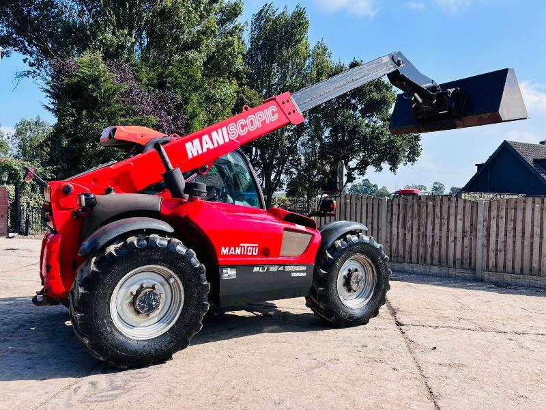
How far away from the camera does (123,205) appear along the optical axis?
401cm

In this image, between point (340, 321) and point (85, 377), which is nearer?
point (85, 377)

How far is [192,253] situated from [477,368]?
9.04ft

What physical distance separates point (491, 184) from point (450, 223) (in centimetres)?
2488

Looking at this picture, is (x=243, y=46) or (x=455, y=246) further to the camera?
(x=243, y=46)

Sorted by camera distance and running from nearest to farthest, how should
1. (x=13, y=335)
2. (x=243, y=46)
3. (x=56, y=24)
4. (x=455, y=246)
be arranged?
(x=13, y=335)
(x=455, y=246)
(x=56, y=24)
(x=243, y=46)

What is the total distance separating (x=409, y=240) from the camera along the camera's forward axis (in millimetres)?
10156

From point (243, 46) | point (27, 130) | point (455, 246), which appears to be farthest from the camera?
point (27, 130)

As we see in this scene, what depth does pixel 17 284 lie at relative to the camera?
7496 millimetres

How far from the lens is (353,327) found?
5148 mm

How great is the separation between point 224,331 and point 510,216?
6611 mm

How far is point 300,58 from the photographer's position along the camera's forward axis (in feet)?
106

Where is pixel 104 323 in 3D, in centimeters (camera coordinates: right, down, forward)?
(-137, 97, 358)

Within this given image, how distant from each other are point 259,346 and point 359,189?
222 feet

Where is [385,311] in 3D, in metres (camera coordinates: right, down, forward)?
(1.55, 1.47, 6.03)

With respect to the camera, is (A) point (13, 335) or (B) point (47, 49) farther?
(B) point (47, 49)

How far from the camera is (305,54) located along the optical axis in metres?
32.6

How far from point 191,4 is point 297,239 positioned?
20075 millimetres

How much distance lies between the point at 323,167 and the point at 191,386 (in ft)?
106

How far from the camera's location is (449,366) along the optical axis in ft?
12.9

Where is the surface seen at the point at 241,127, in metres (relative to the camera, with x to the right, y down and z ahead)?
(-0.35, -0.86, 4.88)

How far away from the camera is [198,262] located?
4.02 metres

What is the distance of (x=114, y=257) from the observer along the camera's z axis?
11.9 feet
